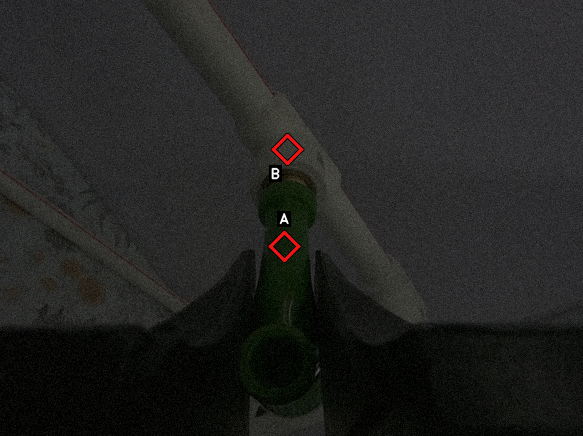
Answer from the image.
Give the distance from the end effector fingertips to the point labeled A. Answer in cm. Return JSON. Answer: {"result_cm": 1.6}
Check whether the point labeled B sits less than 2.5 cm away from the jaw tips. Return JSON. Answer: {"result": false}
